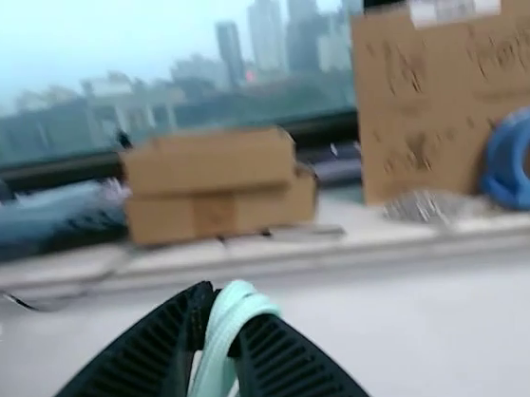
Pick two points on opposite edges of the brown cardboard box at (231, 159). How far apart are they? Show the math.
Actual size ≈ 16.7 cm
Edge pixels: (124, 169), (293, 154)
Size in the image = √((293 − 124)² + (169 − 154)²) = 170 px
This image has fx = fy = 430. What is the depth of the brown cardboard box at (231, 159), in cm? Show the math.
Distance from the camera = focal length × actual size ÷ size in the image = 430 × 16.7 ÷ 170 = 42.2 cm
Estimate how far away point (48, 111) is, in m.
0.74
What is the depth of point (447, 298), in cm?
47.7
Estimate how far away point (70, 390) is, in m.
0.09
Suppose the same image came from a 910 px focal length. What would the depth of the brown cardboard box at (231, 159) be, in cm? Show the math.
Distance from the camera = focal length × actual size ÷ size in the image = 910 × 16.7 ÷ 170 = 89.4 cm
